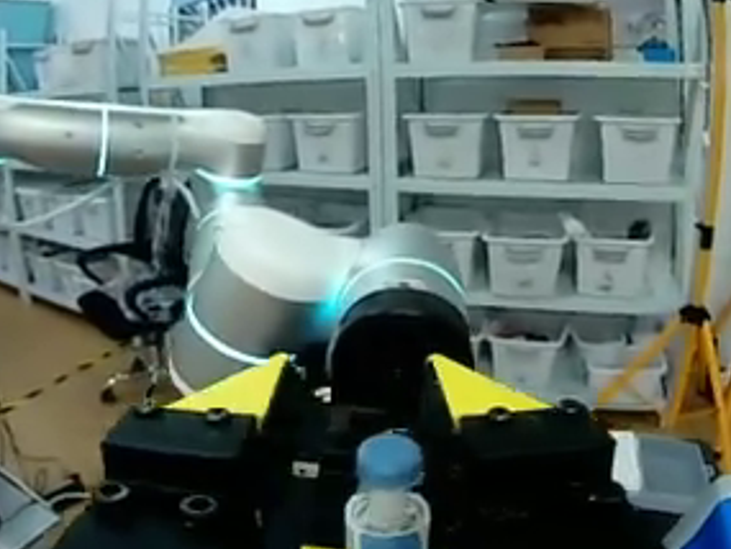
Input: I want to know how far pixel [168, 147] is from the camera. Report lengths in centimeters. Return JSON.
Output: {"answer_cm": 68.2}
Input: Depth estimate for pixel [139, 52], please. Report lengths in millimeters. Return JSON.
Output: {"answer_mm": 2233}
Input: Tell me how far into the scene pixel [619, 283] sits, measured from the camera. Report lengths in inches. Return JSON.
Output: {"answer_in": 70.3}
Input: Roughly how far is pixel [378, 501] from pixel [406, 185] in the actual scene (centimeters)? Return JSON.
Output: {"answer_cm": 184.9}
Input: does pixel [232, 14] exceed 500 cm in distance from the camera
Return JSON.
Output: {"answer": false}
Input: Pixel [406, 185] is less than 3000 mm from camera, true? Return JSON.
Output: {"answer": true}
